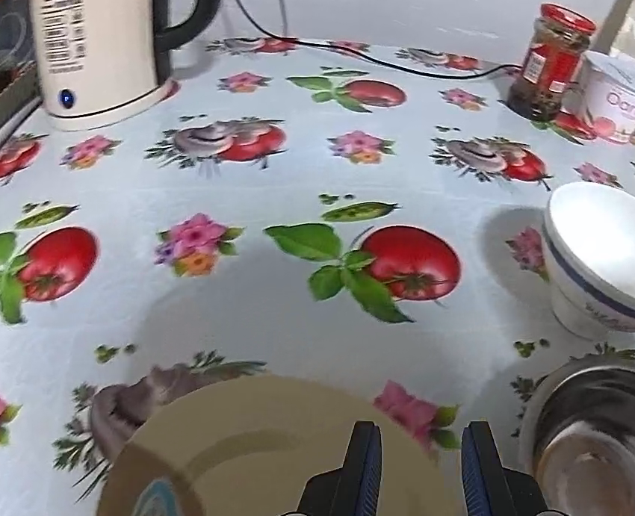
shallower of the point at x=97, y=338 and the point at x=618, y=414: the point at x=618, y=414
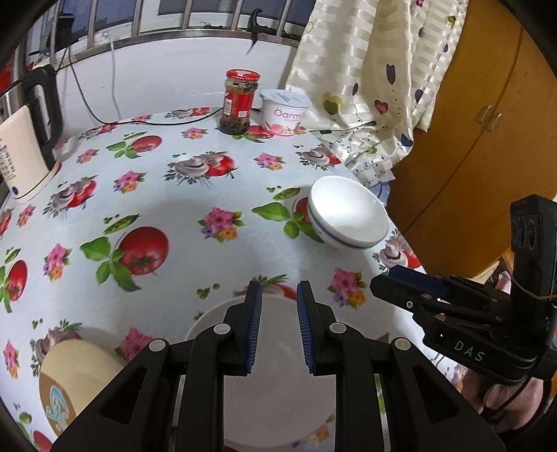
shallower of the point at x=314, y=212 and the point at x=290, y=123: the point at x=314, y=212
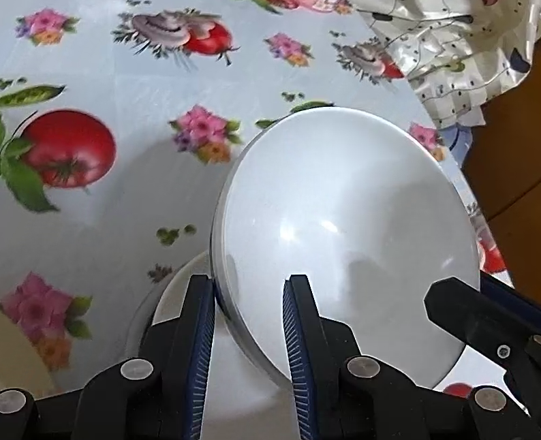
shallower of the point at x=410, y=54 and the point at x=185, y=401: the point at x=185, y=401
